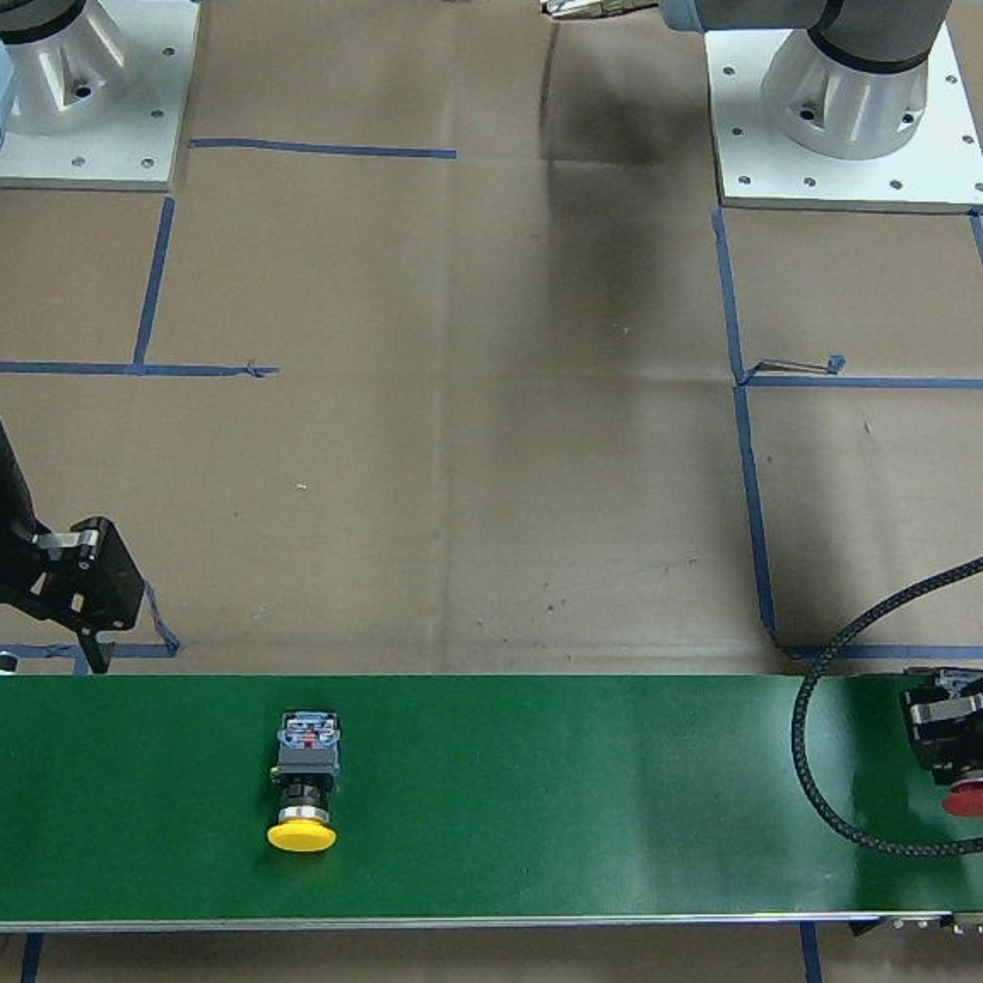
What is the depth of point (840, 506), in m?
0.93
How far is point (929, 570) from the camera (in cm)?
91.0
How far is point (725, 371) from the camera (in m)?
0.99
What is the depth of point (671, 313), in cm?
102.1
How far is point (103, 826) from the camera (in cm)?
71.8
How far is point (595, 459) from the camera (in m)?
0.94
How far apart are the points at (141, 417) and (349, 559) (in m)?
0.21
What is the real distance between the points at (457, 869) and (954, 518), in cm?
47.9
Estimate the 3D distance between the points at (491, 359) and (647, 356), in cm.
13.0
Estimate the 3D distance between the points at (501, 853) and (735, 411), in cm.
42.1
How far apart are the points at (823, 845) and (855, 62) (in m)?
0.66
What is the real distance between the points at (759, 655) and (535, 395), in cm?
27.3
